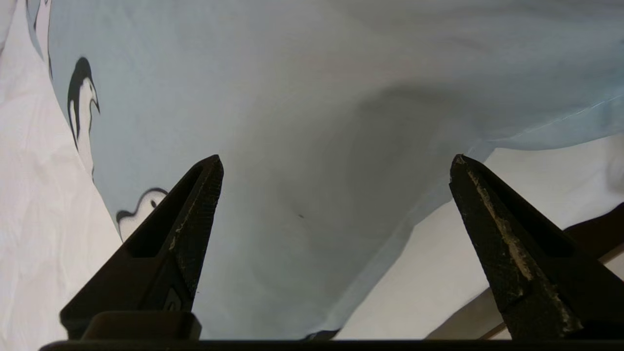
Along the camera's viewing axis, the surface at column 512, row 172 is 9.1 in out.
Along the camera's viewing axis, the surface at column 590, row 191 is 9.0 in out.
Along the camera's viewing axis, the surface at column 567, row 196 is 9.0 in out.
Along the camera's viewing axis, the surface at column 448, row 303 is 10.3 in out.
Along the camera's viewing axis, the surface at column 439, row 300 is 10.4 in out.
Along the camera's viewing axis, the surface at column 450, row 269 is 9.9 in out.
